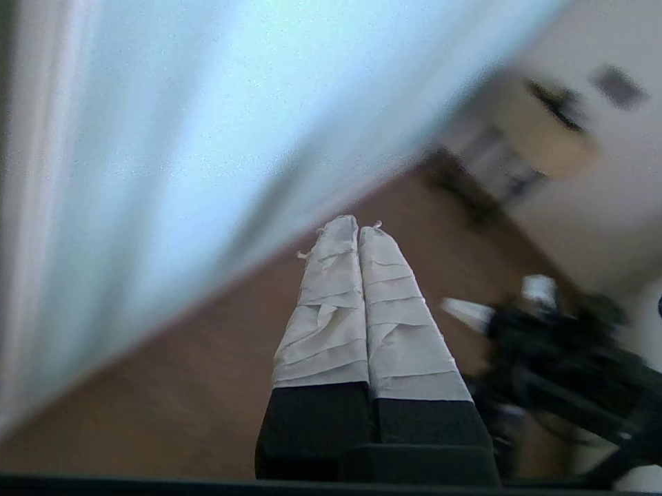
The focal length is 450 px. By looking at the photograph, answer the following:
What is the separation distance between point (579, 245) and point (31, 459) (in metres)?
2.40

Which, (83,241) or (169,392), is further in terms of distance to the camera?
(169,392)

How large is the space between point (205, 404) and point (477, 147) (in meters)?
1.85

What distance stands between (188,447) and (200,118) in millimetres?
784

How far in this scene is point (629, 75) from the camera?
6.314 feet

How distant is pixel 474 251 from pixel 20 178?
202.2 cm

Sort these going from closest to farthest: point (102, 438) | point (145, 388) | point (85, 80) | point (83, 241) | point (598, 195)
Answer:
point (85, 80), point (83, 241), point (102, 438), point (145, 388), point (598, 195)

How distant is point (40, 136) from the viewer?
31.3 centimetres

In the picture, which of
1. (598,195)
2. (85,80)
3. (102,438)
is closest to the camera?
(85,80)

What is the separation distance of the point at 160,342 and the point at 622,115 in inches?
81.82

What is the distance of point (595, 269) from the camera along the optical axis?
2329mm

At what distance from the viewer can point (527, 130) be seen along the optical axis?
6.517 ft

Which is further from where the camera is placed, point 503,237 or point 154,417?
point 503,237

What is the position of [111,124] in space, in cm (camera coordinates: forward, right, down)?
(35.4, -17.8, -10.0)

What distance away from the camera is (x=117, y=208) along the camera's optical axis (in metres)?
0.47

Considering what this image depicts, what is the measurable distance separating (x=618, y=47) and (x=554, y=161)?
513 mm

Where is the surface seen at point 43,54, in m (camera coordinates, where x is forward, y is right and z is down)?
(0.270, -0.179, -0.121)

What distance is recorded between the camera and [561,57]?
2.02 m

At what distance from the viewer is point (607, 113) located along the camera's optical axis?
2018mm

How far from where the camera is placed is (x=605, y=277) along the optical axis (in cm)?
232.2

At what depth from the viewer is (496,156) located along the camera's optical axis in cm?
230.6

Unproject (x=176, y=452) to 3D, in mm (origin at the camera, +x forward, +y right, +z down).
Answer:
(940, -334, 441)

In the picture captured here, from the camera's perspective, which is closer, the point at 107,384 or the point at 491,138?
the point at 107,384
